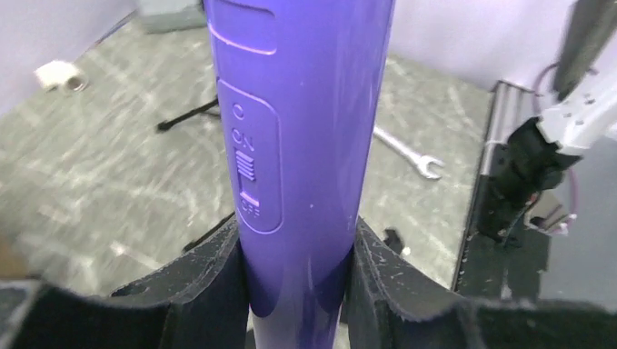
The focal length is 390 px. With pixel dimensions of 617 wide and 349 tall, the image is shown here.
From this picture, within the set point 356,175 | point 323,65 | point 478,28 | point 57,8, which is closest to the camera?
point 323,65

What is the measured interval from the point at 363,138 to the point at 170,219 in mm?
506

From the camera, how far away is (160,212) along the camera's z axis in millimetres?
545

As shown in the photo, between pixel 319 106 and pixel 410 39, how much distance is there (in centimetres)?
83.4

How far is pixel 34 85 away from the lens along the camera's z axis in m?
0.635

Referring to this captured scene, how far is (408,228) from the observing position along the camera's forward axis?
0.583 m

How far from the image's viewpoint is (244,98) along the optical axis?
0.072 metres

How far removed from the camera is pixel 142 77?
26.83 inches

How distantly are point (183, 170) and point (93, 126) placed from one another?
16.2 cm

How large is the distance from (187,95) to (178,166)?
5.83 inches

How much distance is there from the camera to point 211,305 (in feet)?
0.268

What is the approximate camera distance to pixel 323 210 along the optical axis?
0.087 metres

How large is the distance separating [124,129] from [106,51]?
0.630 ft

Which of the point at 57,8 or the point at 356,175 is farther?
the point at 57,8

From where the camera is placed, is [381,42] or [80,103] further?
[80,103]

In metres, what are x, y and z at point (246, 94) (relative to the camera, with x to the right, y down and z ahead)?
(-0.011, -0.015, 0.071)

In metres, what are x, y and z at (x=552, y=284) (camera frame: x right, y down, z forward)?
(0.354, 0.160, 0.556)

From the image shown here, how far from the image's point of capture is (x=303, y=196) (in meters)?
0.083

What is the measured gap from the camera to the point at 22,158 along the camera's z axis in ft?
1.844

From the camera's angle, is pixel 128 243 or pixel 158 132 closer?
pixel 128 243

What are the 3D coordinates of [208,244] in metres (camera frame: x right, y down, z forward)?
(-0.027, 0.019, 0.107)

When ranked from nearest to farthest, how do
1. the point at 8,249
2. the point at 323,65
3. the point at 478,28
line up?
the point at 323,65 < the point at 8,249 < the point at 478,28

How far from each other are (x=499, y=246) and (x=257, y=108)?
603mm
